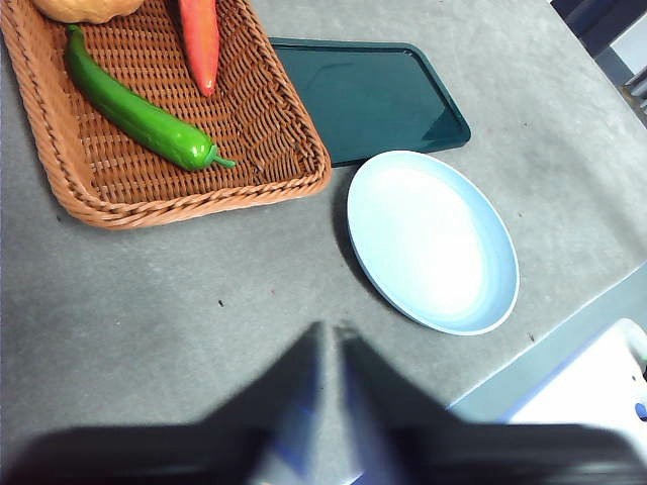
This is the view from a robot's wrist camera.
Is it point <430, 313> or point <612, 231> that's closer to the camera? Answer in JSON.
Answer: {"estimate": "point <430, 313>"}
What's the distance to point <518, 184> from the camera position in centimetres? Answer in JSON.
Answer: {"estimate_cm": 59}
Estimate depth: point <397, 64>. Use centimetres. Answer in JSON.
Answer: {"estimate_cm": 59}
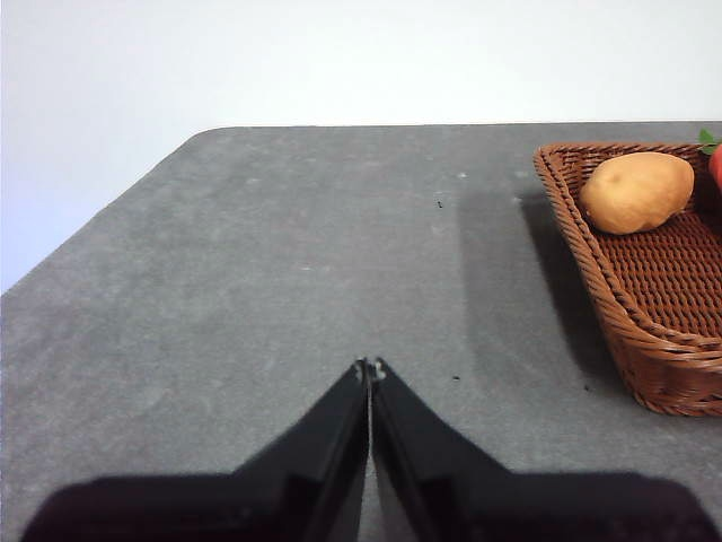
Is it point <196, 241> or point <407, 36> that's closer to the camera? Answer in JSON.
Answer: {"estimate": "point <196, 241>"}
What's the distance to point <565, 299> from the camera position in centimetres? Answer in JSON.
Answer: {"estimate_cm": 36}
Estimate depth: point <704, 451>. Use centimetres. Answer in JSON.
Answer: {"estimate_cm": 25}
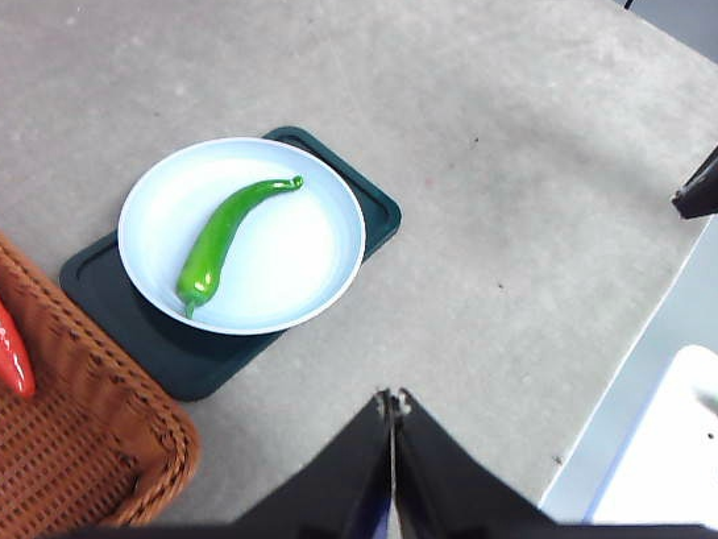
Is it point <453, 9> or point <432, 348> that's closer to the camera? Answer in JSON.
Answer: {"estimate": "point <432, 348>"}
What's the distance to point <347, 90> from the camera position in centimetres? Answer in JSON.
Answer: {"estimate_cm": 67}
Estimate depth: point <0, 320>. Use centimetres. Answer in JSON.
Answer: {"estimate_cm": 43}
